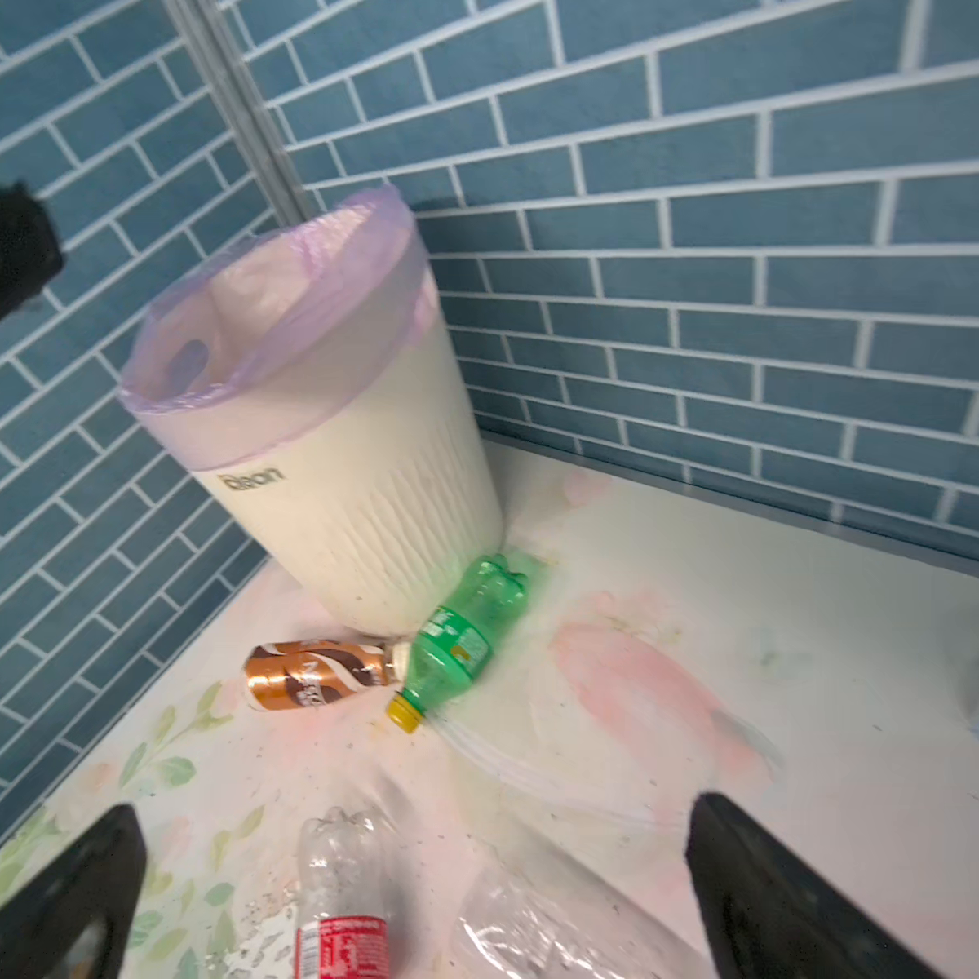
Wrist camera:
### which way vertically in the image should the gripper go to back away from the white bottle at <343, 888>, down or up? Return JSON.
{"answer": "up"}

### Horizontally in the frame, is the hand to the right or left of the green bottle at <469, 623>? Return JSON.
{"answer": "left"}

### in the photo, which way should the gripper shift sideways to get in line with the white bottle at <343, 888>? Return JSON.
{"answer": "left"}

